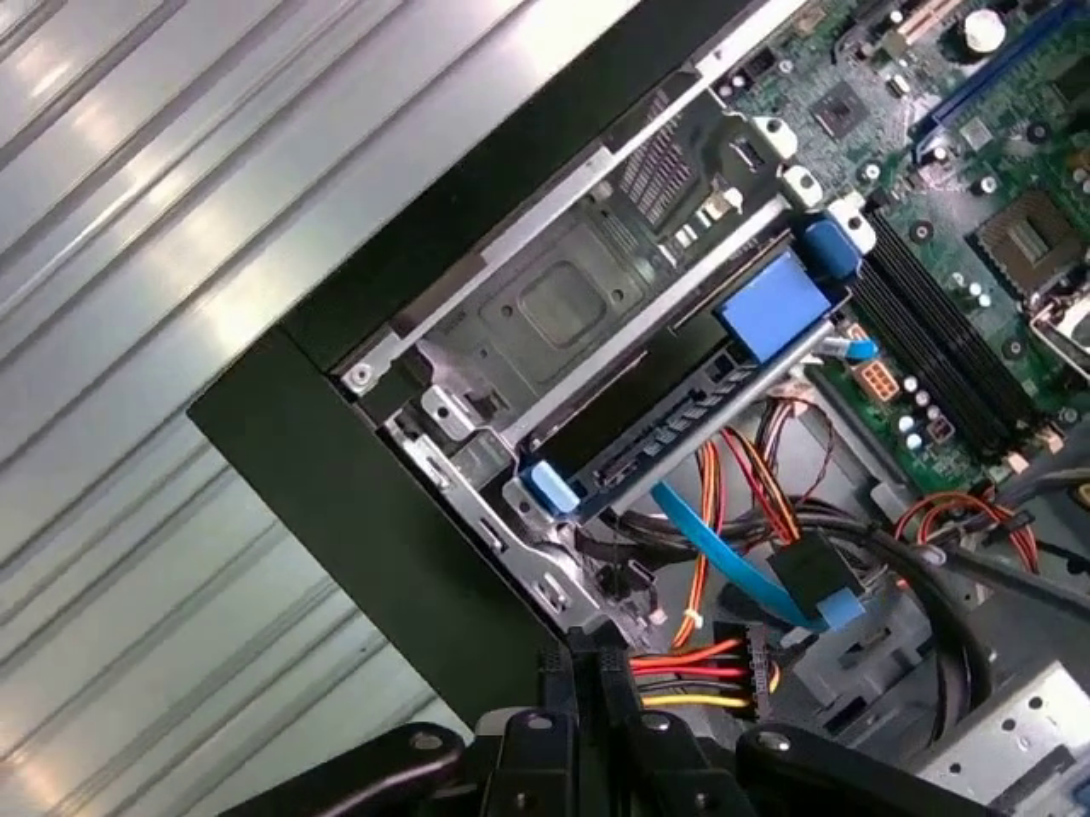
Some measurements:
The side of the image the drive cage must move toward to reach the blue latch is the right.
The way the disk must go, vertically in the frame, to land at the blue latch is up.
the drive cage is the destination; in depth from the camera, the blue latch goes farther
Pushing the disk to the drive cage moves it, in depth from the camera, farther
